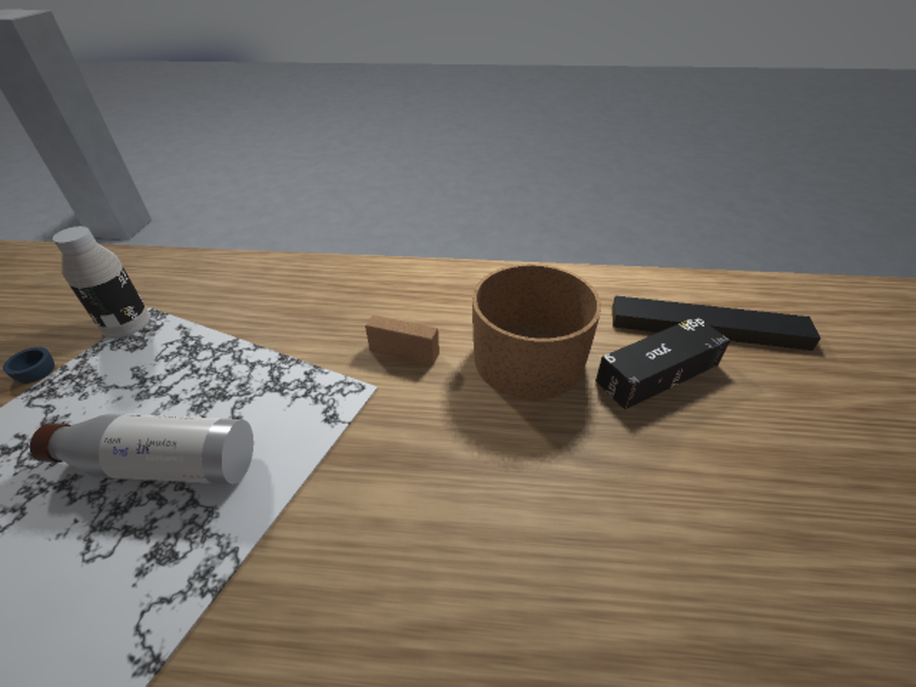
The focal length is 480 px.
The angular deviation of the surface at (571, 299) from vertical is 2 deg.
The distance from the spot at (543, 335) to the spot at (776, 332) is 232 millimeters.
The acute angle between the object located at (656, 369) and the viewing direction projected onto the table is 63 deg.
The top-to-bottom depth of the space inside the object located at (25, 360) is 12 millimeters.
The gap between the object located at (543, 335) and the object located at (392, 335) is 34 millimeters.
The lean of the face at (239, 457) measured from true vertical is 0 deg.
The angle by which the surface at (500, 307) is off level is 88 deg.
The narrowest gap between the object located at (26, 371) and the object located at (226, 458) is 114 millimeters.
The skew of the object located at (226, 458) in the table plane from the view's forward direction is 86 deg.
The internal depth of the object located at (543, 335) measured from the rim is 73 millimeters.
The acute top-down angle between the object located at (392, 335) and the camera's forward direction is 72 deg.
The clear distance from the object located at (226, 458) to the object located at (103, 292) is 143 millimeters.
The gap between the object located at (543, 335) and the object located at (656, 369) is 12 millimeters.
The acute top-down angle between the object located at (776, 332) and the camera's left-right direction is 12 deg.
